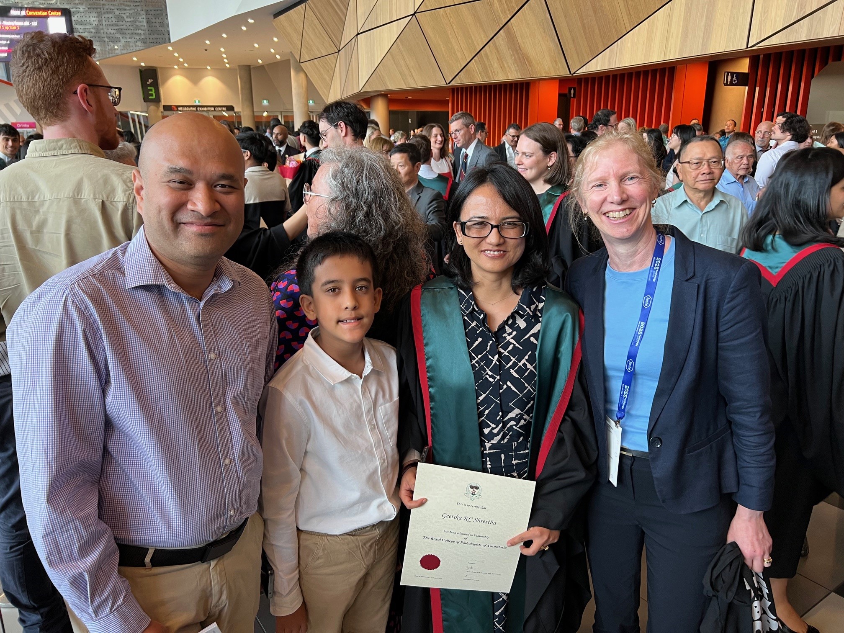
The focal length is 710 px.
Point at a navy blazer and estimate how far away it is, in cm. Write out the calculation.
Position in the image: (697, 378)
Edge pixels: (669, 229), (717, 502)
Apparent size = √((717 - 669)² + (502 - 229)²) = 277 px
Actual size ≈ 50.5 cm
Distance = focal length × actual size / apparent size = 710 × 50.5 / 277 = 129.4 cm
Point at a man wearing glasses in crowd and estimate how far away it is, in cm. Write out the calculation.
Position in the image: (702, 198)
Edge pixels: (689, 140), (714, 247)
Apparent size = √((714 - 689)² + (247 - 140)²) = 110 px
Actual size ≈ 38.6 cm
Distance = focal length × actual size / apparent size = 710 × 38.6 / 110 = 249.1 cm
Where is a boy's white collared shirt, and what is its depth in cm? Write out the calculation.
Position in the image: (326, 454)
Edge pixels: (283, 613), (364, 340)
Apparent size = √((364 - 283)² + (613 - 340)²) = 285 px
Actual size ≈ 53.0 cm
Distance = focal length × actual size / apparent size = 710 × 53.0 / 285 = 132.0 cm
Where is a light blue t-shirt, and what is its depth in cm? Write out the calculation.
Position in the image: (620, 343)
Edge pixels: (627, 447), (671, 240)
Apparent size = √((671 - 627)² + (447 - 240)²) = 212 px
Actual size ≈ 40.6 cm
Distance = focal length × actual size / apparent size = 710 × 40.6 / 212 = 136.0 cm
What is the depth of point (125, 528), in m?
1.083
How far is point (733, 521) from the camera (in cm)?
134.6
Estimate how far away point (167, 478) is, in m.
1.076
